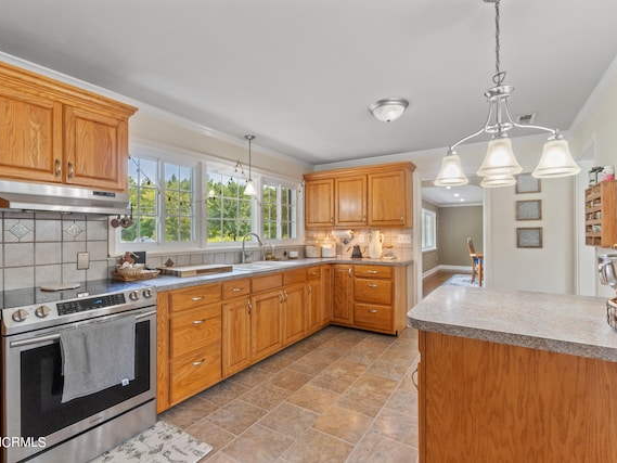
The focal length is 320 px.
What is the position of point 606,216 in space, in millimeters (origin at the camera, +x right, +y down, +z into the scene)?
(1966, -100, 2193)

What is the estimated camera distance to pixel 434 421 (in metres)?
1.33

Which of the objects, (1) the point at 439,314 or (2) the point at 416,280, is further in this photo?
(2) the point at 416,280

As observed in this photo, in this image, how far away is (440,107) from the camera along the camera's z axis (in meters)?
2.86

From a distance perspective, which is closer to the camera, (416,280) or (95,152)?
(95,152)

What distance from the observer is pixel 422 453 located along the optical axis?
1.37 metres

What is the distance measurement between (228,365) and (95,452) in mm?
1020

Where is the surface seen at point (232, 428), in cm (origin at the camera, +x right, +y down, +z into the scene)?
(-49, 127, 203)

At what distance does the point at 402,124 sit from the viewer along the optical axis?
3276mm

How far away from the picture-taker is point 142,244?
2.70 metres

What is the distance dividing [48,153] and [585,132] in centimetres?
429

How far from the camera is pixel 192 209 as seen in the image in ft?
10.4

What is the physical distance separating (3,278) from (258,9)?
2168 millimetres

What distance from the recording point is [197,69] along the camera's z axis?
2.14 m

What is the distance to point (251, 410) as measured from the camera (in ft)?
7.36

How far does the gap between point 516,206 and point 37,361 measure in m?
4.68

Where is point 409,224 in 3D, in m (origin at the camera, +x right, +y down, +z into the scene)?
(1.28, -0.08, 4.13)

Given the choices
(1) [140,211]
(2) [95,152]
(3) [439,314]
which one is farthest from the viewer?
(1) [140,211]

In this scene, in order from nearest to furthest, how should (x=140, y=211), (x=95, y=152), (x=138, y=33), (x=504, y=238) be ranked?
(x=138, y=33)
(x=95, y=152)
(x=140, y=211)
(x=504, y=238)

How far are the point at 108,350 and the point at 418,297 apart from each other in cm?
372

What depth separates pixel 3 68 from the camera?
1.64m

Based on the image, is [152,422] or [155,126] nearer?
[152,422]

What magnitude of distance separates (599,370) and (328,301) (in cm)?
310
